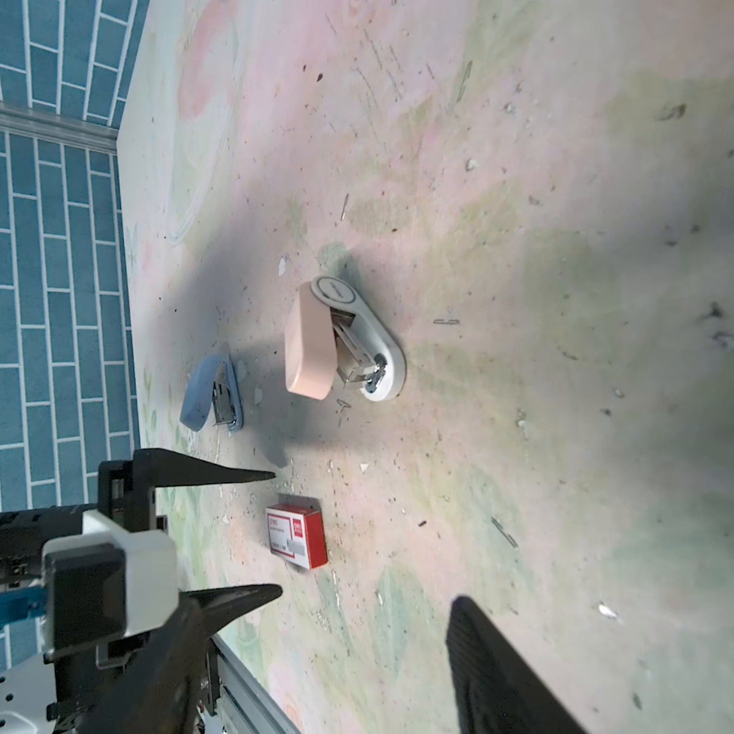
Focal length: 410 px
Q: How much higher or lower than the tool line is the stapler seen at (327, 319), as seen by the wrist camera, in millimetres? Just the number. Use signs: + is down.
A: -27
Q: How much does the wrist need to advance for the fingertips to be even with the stapler seen at (327, 319), in millimetres? Just the number.
A: 120
